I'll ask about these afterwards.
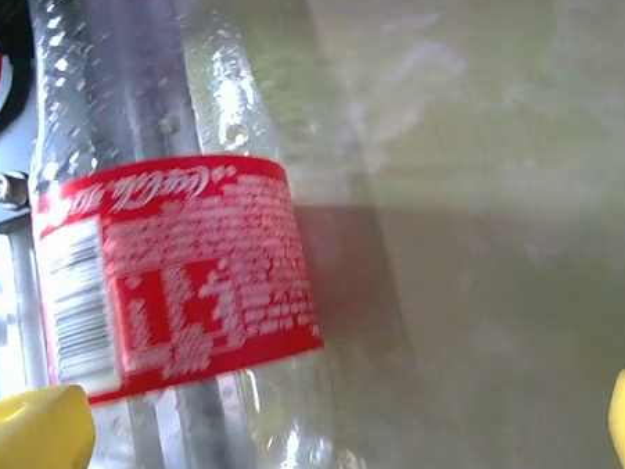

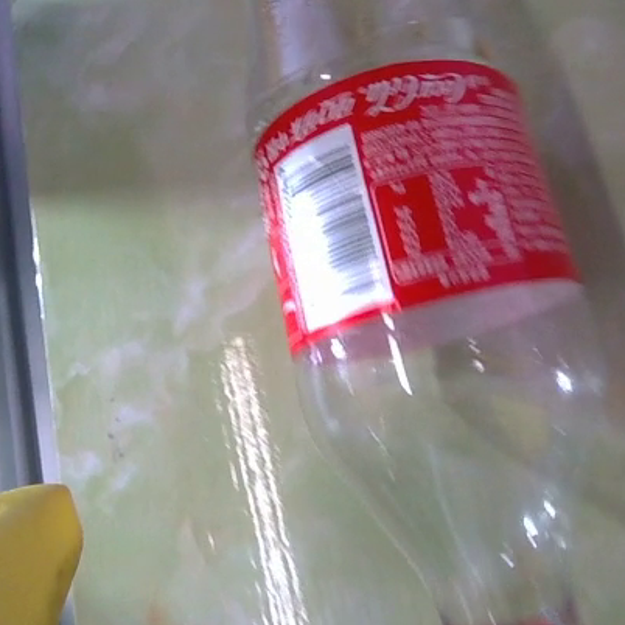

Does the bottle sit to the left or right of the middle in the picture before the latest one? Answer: Left
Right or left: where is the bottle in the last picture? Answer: Right
